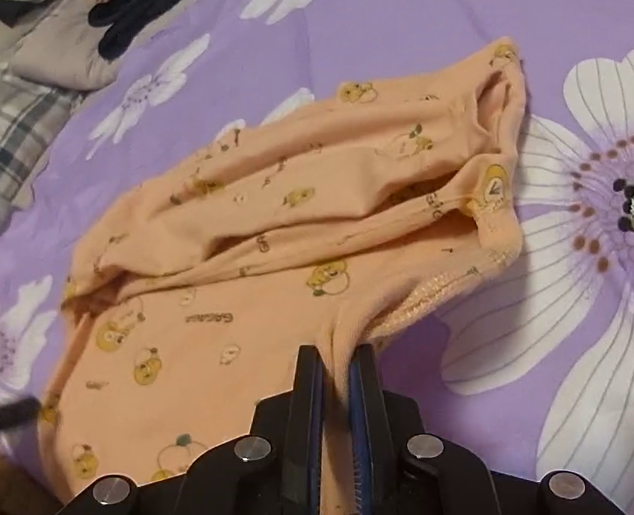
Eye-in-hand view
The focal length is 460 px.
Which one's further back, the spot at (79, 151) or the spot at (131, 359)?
spot at (79, 151)
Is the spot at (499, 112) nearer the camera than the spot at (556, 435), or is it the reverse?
spot at (556, 435)
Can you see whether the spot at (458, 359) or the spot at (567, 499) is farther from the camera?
spot at (458, 359)
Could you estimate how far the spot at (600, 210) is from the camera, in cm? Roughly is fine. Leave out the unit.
17
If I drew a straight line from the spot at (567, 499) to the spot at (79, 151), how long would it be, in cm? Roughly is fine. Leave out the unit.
80
